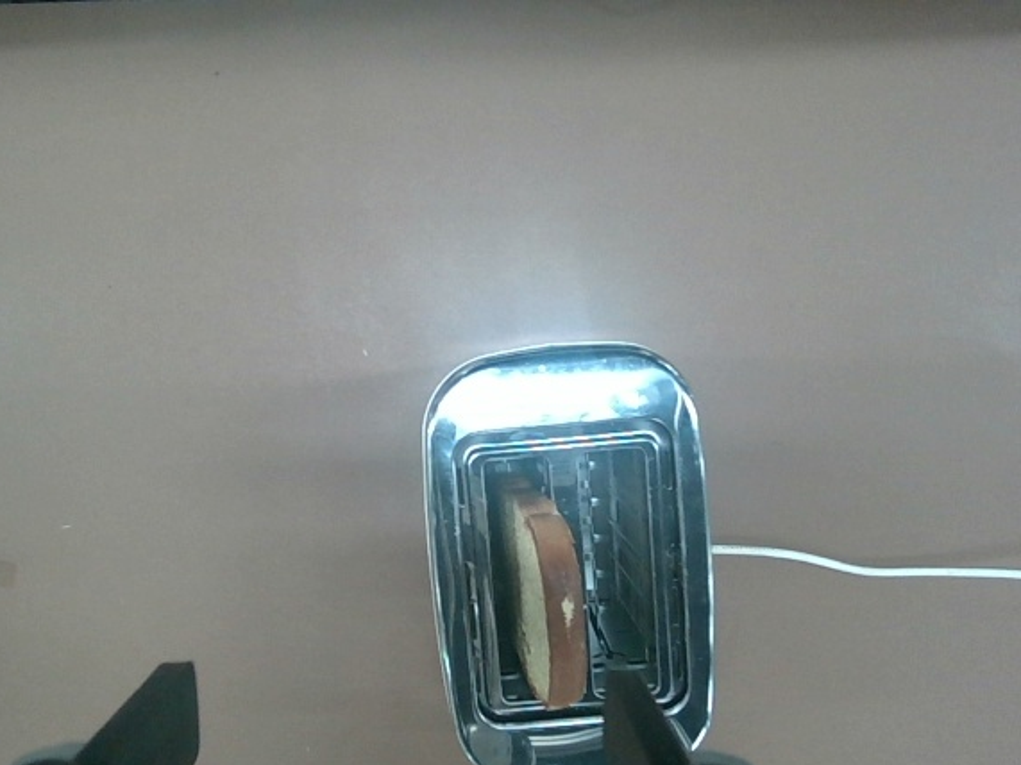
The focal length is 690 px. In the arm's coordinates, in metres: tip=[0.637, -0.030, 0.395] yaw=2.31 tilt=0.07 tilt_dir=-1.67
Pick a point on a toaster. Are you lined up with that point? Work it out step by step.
Toaster: pixel (565, 383)
Where the gripper would land: (449, 515)
Error right in the image ≈ 0.064 m
Error up in the image ≈ 0.072 m
Image right, in the arm's axes = (cos(yaw), sin(yaw)) = (cos(2.31), sin(2.31)) = (-0.674, 0.739)
Image up, in the arm's axes = (-sin(yaw), cos(yaw)) = (-0.739, -0.674)
Move = error right × image right + error up × image up = 0.064 × (-0.674, 0.739) + 0.072 × (-0.739, -0.674) = (-0.096, -0.001) m
Goal = tip + move = (0.637, -0.030) + (-0.096, -0.001) = (0.541, -0.031) m
Length of the move = √((-0.096)² + (-0.001)²) = 0.096 m
Lined up (within 0.02 m)? 0.096 ≥ 0.02, so no
